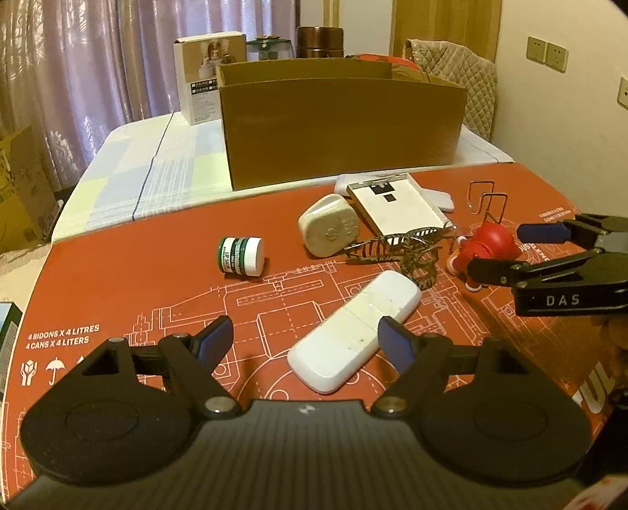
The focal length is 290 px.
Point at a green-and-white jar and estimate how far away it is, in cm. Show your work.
Pixel: (240, 257)
Endpoints: (217, 257), (264, 257)
Size in pixels = 264 − 217 = 47 px
Actual size ≈ 3.8 cm
Depth = focal length × actual size ÷ size in pixels = 290 × 3.8 ÷ 47 = 23.4 cm
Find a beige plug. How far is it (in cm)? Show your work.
Pixel: (329, 232)
Endpoints: (303, 242), (354, 210)
Size in pixels = √((354 − 303)² + (242 − 210)²) = 60 px
Actual size ≈ 5.0 cm
Depth = focal length × actual size ÷ size in pixels = 290 × 5.0 ÷ 60 = 24.2 cm
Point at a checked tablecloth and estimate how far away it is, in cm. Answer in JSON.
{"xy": [157, 173], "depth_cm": 38.0}
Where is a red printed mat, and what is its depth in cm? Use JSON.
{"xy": [118, 275], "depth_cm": 23.8}
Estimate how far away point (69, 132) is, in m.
1.070
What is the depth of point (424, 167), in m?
0.396
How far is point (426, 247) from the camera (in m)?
0.248
